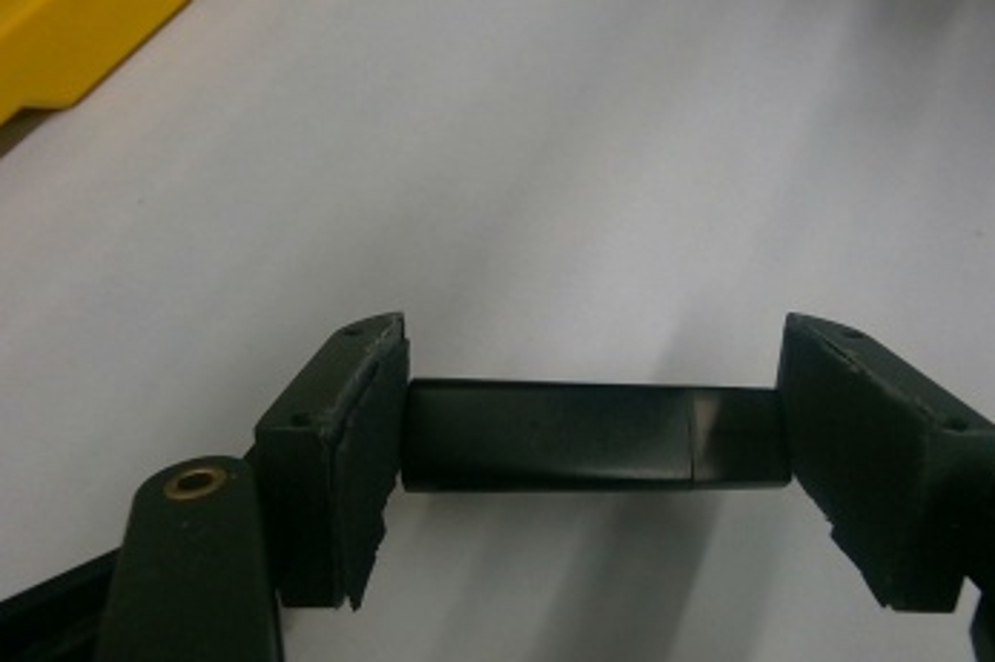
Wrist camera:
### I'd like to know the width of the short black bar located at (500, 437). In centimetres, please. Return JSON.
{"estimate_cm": 1.4}

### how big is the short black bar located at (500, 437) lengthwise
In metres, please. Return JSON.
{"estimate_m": 0.051}

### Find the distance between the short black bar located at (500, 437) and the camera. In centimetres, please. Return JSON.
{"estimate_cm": 8.3}

